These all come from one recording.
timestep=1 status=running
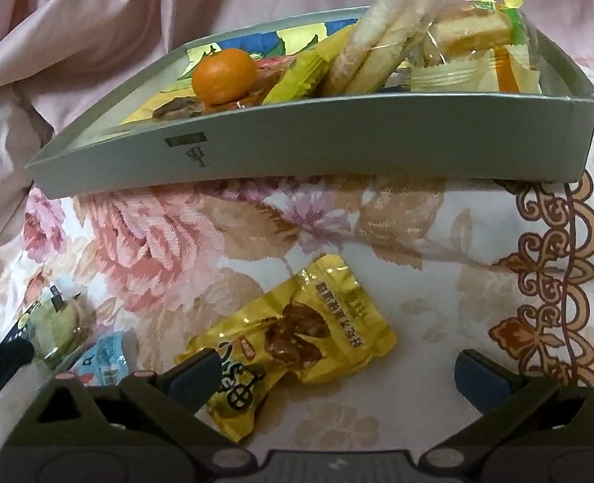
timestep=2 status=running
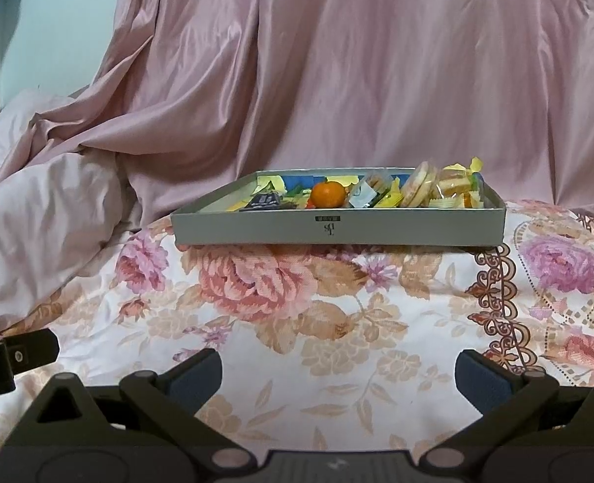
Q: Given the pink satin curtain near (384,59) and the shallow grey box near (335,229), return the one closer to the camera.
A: shallow grey box
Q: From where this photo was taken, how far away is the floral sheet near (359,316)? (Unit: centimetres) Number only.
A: 33.7
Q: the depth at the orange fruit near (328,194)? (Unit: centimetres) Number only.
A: 37.8
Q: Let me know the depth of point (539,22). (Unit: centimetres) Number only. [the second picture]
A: 51.7
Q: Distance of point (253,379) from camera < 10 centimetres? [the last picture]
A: No
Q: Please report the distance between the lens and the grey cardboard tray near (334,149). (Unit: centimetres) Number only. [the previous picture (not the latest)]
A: 13.7
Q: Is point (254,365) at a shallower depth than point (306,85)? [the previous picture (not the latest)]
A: No
